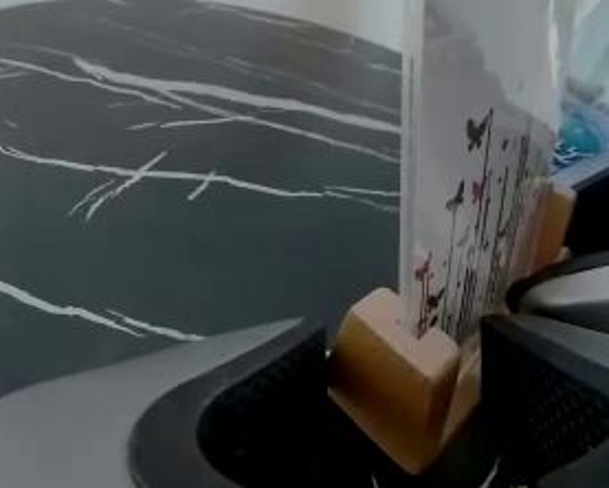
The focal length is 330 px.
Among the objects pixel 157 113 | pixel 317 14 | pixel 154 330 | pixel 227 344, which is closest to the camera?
pixel 227 344

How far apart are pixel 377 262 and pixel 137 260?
0.336ft

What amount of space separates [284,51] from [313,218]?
21.7 centimetres

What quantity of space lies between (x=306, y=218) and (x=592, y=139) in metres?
0.163

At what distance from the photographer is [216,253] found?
0.145 meters

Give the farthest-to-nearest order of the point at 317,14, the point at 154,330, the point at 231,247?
1. the point at 317,14
2. the point at 231,247
3. the point at 154,330

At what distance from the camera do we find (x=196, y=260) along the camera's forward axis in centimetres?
14.1

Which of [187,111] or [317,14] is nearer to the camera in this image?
[187,111]

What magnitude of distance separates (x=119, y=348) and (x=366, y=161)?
162mm

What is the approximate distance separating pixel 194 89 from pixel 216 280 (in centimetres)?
15.2

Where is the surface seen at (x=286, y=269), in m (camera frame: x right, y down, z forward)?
(-0.007, 0.011, 0.146)

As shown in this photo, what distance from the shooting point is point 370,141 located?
0.726 ft

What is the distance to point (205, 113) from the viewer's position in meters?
0.204

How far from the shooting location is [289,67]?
27.3cm

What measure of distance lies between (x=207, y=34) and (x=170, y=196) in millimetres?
222

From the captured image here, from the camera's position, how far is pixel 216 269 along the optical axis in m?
0.140

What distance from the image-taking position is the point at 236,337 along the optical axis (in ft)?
0.285

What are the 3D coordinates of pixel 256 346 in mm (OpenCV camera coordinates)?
(-12, 24, 82)

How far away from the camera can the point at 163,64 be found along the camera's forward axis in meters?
0.232

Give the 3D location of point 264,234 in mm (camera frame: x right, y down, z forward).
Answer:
(-18, -4, 156)

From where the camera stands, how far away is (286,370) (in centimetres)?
8.0

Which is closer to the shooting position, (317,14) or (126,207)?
(126,207)

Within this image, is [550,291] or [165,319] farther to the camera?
[165,319]
